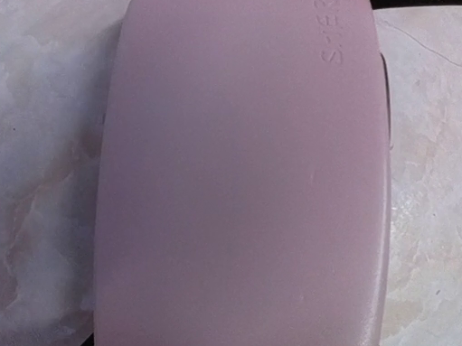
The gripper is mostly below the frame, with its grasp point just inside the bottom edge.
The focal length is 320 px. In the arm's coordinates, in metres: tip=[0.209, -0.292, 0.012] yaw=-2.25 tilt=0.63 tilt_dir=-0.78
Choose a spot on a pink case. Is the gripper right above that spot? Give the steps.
Pink case: at (242, 230)
Where the gripper would land: (222, 343)
Offset right in the image ~ 0.002 m
Offset up in the image ~ 0.036 m
Image right, in the arm's axes = (cos(yaw), sin(yaw)) = (cos(-2.25), sin(-2.25)) = (-0.628, -0.778)
Image up, in the arm's axes = (-sin(yaw), cos(yaw)) = (0.778, -0.628)
Move = offset right * image right + offset up * image up = 0.002 * (-0.628, -0.778) + 0.036 * (0.778, -0.628) = (0.027, -0.024) m
Target = tip + move = (0.209, -0.292) + (0.027, -0.024) = (0.236, -0.316) m
Length of the move = sqrt(0.027**2 + (-0.024)**2) = 0.036 m
Lined up (within 0.02 m)? 0.036 >= 0.02, so no
